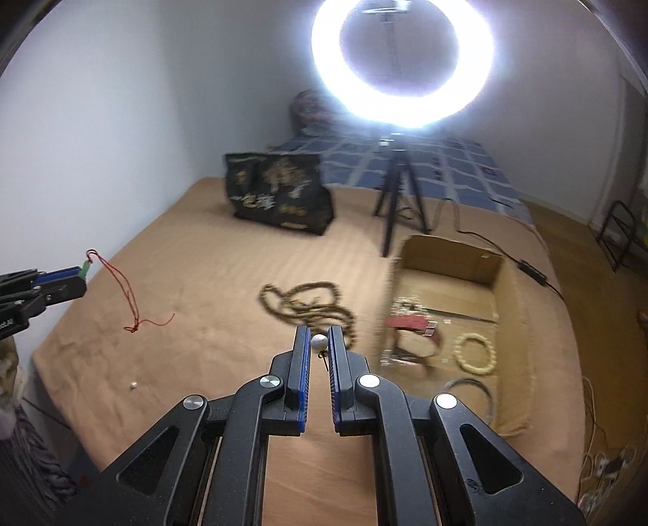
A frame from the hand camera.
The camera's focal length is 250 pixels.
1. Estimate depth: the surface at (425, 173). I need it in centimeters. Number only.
72.0
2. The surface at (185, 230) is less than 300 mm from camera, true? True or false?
False.
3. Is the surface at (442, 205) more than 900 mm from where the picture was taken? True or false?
False.
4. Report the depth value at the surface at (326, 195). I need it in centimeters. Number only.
43.7
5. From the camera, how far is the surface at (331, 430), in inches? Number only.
8.5
